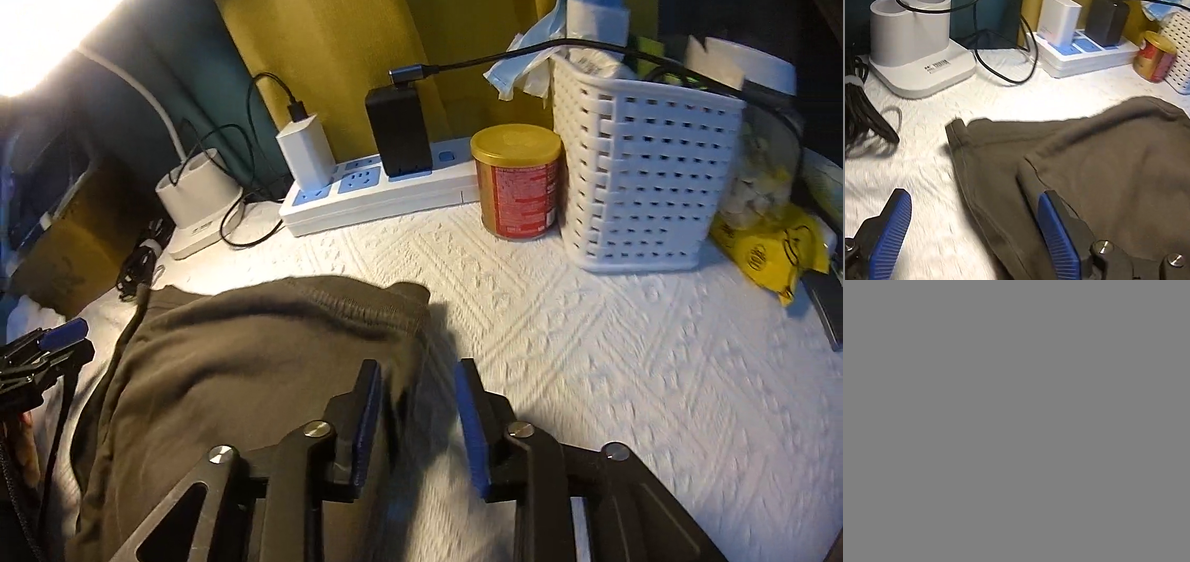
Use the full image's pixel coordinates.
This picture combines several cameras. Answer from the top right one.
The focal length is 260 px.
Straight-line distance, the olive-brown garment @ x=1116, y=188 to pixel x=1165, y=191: 53 mm.
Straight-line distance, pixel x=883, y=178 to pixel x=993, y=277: 98 mm.
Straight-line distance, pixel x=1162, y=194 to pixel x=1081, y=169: 78 mm.
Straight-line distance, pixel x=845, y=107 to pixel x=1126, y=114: 251 mm.
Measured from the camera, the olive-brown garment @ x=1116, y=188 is 183 mm away.
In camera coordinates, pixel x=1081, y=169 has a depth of 188 mm.
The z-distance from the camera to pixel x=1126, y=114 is 234 mm.
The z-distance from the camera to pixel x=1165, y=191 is 192 mm.
